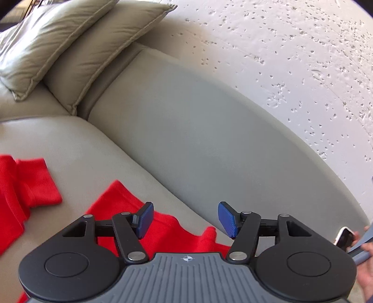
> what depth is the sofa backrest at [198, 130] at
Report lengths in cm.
36.9 centimeters
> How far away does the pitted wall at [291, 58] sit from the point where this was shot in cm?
36.3 centimeters
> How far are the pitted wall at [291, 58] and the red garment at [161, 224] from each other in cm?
52.6 centimeters
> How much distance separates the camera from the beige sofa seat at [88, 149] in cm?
29.4 centimeters
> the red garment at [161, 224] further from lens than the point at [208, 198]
no
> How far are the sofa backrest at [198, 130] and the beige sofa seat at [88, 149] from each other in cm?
23.1 centimeters
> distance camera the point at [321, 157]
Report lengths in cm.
38.7 centimeters
